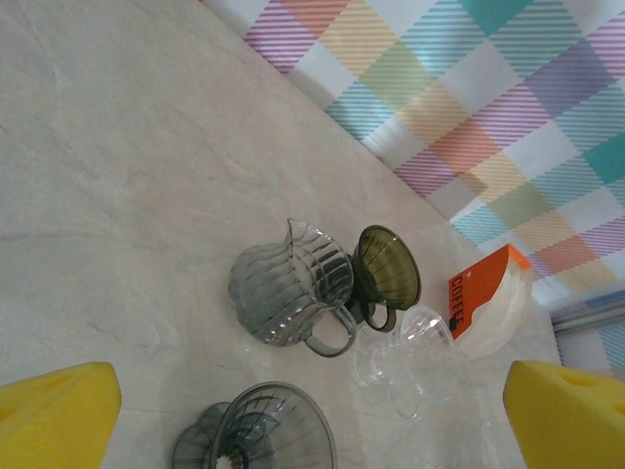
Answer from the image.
Prompt: How far away does the surface at (x=189, y=78) sit from the point where this was shot?
Response: Approx. 0.49m.

Prompt: Which object has the greater depth, the surface at (x=68, y=432) or the surface at (x=159, y=363)?
Response: The surface at (x=159, y=363).

Prompt: The surface at (x=394, y=104) and the surface at (x=73, y=62): which one is nearer to the camera?
Response: The surface at (x=73, y=62).

Prompt: is the camera less than 0.36m away from the surface at (x=390, y=351)
Reply YES or NO.
Response: NO.

Prompt: Quick one: depth of the surface at (x=71, y=138)?
Response: Approx. 0.36m.

Prompt: how far between the surface at (x=73, y=62) and the surface at (x=394, y=104)
Response: Approx. 0.46m.

